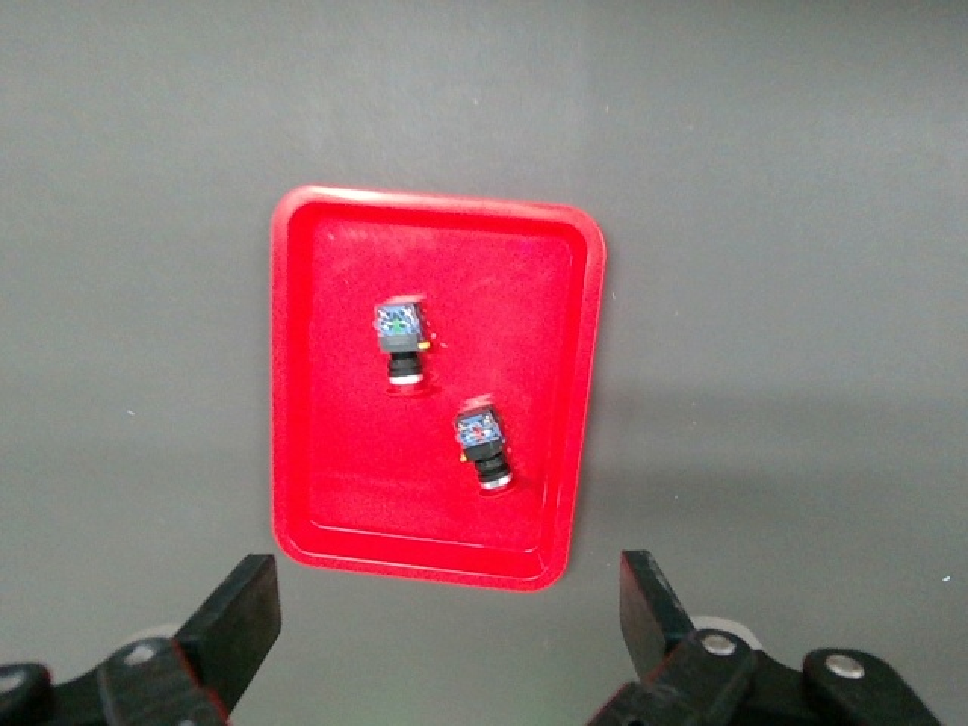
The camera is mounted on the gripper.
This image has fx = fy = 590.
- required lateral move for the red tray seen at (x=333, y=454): Left.
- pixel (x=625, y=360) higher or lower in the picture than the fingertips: Higher.
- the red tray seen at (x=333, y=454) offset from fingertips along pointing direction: 0.369 metres.
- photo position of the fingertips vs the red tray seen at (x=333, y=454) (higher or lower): Lower.
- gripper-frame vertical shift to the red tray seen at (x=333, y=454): 0.048 metres down.
